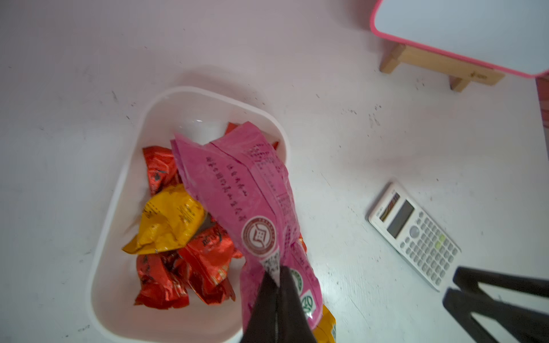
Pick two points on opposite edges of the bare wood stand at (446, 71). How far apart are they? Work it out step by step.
Actual size ≈ 18.8 cm
Endpoints: (384, 56), (495, 84)
Apparent size = √((495 − 384)² + (84 − 56)²) = 114 px
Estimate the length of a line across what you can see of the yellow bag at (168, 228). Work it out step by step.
Actual size ≈ 6.2 cm
Endpoints: (146, 204), (184, 245)
Apparent size = √((184 − 146)² + (245 − 204)²) = 56 px
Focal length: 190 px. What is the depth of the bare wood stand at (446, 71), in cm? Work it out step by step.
Depth = focal length × actual size ÷ apparent size = 190 × 18.8 ÷ 114 = 31.3 cm
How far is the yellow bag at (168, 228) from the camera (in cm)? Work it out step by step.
Depth = focal length × actual size ÷ apparent size = 190 × 6.2 ÷ 56 = 21.0 cm
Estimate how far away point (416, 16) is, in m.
0.259
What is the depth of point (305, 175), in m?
0.291
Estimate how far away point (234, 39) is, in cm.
28.5
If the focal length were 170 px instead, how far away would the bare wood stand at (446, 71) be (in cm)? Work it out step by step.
Depth = focal length × actual size ÷ apparent size = 170 × 18.8 ÷ 114 = 28.0 cm
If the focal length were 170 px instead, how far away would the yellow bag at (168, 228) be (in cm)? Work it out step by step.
Depth = focal length × actual size ÷ apparent size = 170 × 6.2 ÷ 56 = 18.8 cm
